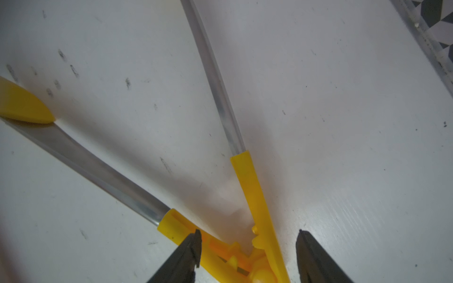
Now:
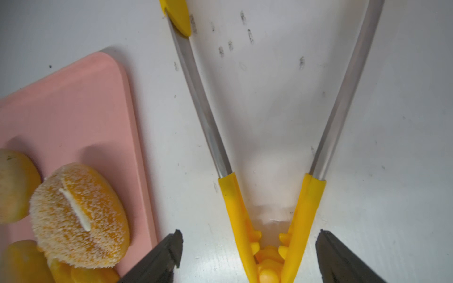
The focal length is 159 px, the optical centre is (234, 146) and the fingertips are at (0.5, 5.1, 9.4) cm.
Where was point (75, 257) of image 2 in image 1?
out of view
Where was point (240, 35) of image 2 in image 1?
[64, 73]
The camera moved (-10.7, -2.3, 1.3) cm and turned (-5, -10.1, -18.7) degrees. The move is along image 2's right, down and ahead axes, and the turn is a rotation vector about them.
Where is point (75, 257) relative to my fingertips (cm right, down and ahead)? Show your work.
In image 1: out of view, so can't triangulate
Estimated depth ≈ 14.1 cm
Right of the camera ≈ -14.3 cm
Down from the camera ≈ 9.2 cm
From the fingertips = (right, down, depth) − fingertips = (-14.3, 9.2, 14.1) − (0.5, 5.1, 9.4) = (-14.8, 4.1, 4.7) cm
Between the fingers? no
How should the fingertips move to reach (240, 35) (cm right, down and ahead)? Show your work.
In image 1: (64, 73)
Lens distortion: small
Corrected for the turn = (64, 73) rotated by (5, 10.1, 18.7) degrees = (137, 25)
Disparity in x = 137 − 240 = -103 px
Pixels from centre = 137 − 234 = -97 px
Depth = (focal length × move right − pixels from centre × move ahead) / disparity = (159 × (-10.7) − (-97) × 1.3) / (-103) = (-1701.3 − (-126.1)) / (-103) = -1575.2 / (-103) = 15.3 cm
Right of the camera ≈ 0.5 cm
Down from the camera ≈ -10.0 cm
From the fingertips = (right, down, depth) − fingertips = (0.5, -10.0, 15.3) − (0.5, 5.1, 9.4) = (0.0, -15.1, 5.9) cm
Between the fingers? no
